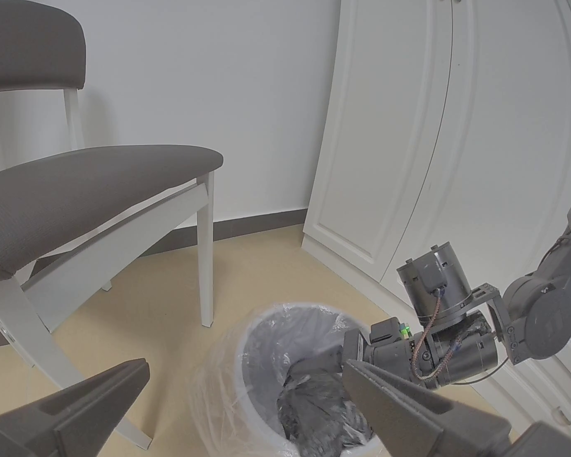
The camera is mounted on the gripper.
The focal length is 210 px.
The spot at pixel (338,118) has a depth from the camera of 74.2 centimeters.
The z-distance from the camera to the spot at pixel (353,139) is 71.5 centimeters.
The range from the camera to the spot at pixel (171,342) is 43.3 centimeters.
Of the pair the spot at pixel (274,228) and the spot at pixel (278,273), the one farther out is the spot at pixel (274,228).
